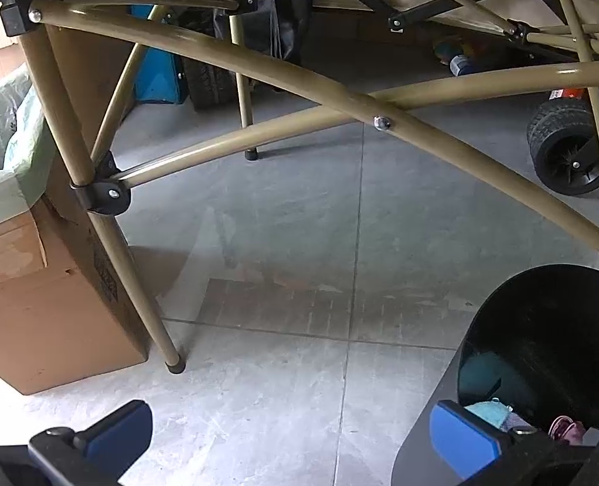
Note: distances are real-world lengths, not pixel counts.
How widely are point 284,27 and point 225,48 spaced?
0.535 m

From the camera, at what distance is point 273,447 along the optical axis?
475mm

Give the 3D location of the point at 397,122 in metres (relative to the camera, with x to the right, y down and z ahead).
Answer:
(0.050, -0.063, 0.216)

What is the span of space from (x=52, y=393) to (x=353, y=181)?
1.948 ft

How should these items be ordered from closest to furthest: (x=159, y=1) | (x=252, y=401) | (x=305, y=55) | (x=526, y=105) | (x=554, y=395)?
(x=159, y=1) → (x=554, y=395) → (x=252, y=401) → (x=526, y=105) → (x=305, y=55)

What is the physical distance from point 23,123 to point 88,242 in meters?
0.163

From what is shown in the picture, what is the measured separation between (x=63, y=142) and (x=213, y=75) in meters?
0.632

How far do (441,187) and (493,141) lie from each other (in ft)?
0.712

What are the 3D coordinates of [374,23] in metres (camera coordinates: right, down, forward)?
(0.213, -0.638, 1.138)

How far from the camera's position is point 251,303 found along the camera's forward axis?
1.995ft

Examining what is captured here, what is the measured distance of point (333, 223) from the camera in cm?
70.2

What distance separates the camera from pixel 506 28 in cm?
50.7

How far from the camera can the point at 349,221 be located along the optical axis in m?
0.704

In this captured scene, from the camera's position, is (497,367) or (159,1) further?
(497,367)

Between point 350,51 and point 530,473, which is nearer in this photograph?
point 530,473

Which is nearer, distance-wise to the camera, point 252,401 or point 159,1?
point 159,1

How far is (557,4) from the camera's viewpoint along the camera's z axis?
21.18 inches

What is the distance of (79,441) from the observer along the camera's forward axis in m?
0.088

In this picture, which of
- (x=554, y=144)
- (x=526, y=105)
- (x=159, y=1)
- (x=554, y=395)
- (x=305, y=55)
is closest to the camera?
(x=159, y=1)

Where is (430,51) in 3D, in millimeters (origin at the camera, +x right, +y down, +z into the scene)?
(367, -551, 1121)

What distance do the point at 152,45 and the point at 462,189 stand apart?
662 millimetres

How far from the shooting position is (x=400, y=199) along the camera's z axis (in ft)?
2.409

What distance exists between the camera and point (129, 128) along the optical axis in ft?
2.991
